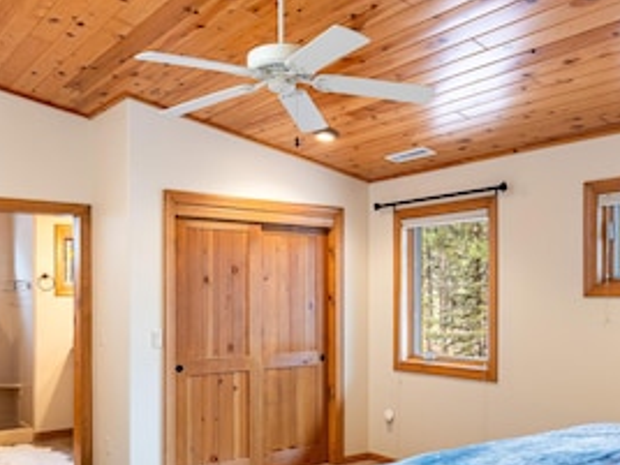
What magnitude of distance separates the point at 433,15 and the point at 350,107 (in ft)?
3.83

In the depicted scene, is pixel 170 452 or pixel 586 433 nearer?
pixel 586 433

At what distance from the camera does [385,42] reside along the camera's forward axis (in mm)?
3239

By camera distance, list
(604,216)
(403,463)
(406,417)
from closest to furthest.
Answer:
1. (403,463)
2. (604,216)
3. (406,417)

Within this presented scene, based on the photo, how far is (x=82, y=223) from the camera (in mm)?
4763

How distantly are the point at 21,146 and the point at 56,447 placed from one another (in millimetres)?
2873

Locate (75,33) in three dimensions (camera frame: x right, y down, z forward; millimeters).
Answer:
(-1189, -988, 3480)

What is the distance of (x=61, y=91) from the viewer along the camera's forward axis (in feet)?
14.4

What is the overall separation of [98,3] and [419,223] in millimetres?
2998

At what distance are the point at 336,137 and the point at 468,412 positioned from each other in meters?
2.17

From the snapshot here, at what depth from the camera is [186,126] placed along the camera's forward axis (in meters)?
4.66

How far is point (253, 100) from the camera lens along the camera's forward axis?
422 centimetres

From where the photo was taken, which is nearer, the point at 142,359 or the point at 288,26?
the point at 288,26

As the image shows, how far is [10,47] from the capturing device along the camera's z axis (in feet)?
12.4

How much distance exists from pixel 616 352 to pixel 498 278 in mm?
922

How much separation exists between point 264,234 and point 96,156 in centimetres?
134

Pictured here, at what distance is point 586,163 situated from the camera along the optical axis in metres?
4.24

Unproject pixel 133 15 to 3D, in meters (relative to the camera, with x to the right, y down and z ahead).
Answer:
(-0.82, -0.99, 3.21)

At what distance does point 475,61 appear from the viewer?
11.1ft

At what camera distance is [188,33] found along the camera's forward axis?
3319mm

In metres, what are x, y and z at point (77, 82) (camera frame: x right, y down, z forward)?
(-1.42, -0.90, 4.17)

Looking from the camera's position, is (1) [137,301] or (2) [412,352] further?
(2) [412,352]

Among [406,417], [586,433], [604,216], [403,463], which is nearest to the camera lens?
[403,463]
